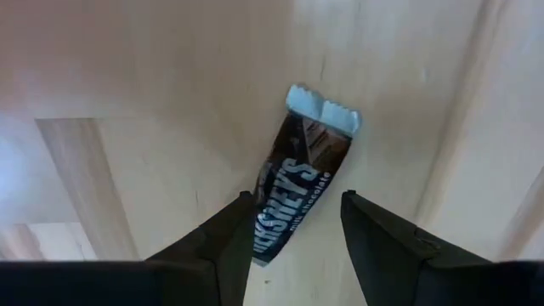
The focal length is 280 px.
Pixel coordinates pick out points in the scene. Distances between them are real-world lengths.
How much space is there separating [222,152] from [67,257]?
0.354ft

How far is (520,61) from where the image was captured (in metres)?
0.11

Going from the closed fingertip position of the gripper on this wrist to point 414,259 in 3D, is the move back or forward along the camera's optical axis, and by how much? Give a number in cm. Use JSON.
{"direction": "back", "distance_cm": 4.9}

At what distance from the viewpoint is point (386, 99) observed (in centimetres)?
11.1

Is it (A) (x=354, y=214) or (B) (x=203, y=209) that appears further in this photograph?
(B) (x=203, y=209)

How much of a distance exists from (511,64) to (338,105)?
0.07 m

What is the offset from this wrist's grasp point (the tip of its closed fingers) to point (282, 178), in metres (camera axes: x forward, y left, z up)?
(0.001, 0.007, 0.010)

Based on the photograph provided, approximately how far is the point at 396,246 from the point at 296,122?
0.06 m

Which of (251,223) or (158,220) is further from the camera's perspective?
(158,220)

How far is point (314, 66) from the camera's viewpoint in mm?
104

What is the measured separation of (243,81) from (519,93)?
113 millimetres

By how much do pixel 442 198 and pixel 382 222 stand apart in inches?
3.13

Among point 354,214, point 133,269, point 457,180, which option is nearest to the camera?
point 133,269

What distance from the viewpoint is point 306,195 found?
11.3cm

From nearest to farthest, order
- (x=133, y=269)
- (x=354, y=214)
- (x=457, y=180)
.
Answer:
(x=133, y=269) → (x=354, y=214) → (x=457, y=180)

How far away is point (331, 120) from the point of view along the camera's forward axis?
4.46 inches

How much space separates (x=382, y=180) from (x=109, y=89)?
12.3cm

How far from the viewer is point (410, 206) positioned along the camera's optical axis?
0.453 ft

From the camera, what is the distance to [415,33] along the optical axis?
0.328ft

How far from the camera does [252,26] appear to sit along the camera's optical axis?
0.10m

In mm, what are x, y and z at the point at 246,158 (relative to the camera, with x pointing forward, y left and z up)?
(122, 13, -1)

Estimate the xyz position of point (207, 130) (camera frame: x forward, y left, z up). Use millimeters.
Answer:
(115, 28, 11)

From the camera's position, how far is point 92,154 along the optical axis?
0.12 m

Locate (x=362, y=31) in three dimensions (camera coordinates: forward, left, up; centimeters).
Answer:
(9.9, -3.2, 4.5)

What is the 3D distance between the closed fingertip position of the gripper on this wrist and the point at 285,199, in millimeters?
7

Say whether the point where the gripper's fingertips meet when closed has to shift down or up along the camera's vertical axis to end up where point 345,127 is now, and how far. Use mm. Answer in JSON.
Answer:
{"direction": "up", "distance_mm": 31}

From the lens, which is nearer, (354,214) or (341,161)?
(354,214)
